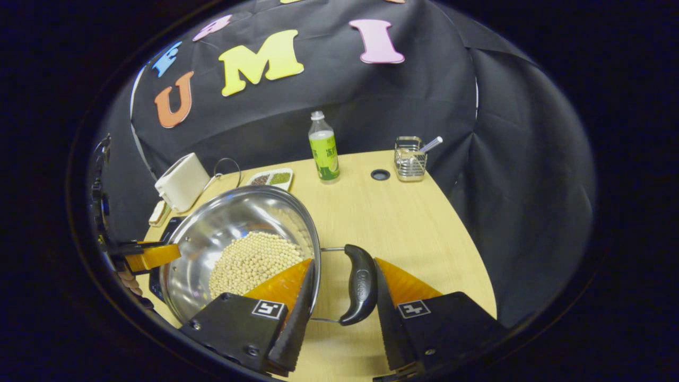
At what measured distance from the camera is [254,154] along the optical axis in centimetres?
67.4

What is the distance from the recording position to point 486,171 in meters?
0.566

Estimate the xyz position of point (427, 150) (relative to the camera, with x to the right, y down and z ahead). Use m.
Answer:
(0.213, -0.125, 0.369)

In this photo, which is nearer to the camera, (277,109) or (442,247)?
(442,247)

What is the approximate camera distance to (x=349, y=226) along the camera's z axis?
351 millimetres

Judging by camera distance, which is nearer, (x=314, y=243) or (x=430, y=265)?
(x=314, y=243)

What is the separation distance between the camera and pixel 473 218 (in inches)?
27.68

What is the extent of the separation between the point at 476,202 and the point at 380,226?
0.705 metres

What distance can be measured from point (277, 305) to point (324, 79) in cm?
70.1

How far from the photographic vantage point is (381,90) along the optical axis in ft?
1.744

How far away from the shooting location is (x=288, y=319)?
6.0cm

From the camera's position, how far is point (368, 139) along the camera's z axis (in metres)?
0.677

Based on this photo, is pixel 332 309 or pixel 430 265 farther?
pixel 430 265

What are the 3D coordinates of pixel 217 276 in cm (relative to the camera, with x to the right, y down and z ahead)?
(-18.9, 14.0, 18.1)

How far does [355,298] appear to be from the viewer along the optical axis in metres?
0.096

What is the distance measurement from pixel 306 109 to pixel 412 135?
1.508 feet

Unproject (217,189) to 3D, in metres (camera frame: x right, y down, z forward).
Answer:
(-0.471, -0.024, 0.527)

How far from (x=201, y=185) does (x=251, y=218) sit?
1.721 ft

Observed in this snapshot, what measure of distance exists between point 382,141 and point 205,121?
31.99 inches

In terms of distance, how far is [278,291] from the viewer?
8.7cm

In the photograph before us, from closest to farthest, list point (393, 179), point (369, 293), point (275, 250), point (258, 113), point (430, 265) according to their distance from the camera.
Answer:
point (369, 293) → point (275, 250) → point (430, 265) → point (393, 179) → point (258, 113)

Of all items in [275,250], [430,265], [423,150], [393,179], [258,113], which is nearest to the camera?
[275,250]

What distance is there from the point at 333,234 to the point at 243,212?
181 mm
